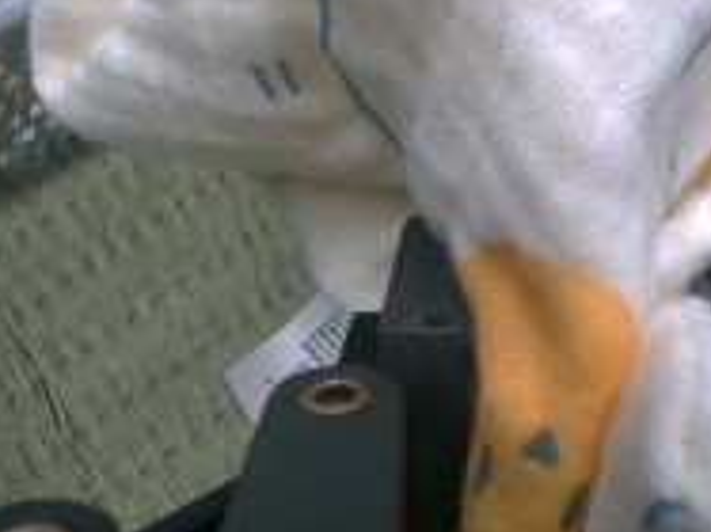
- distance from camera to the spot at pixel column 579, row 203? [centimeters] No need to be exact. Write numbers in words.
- Eight centimetres
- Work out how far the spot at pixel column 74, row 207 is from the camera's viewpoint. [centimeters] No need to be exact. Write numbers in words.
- Thirty-six centimetres
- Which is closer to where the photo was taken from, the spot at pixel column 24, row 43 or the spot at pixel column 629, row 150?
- The spot at pixel column 629, row 150
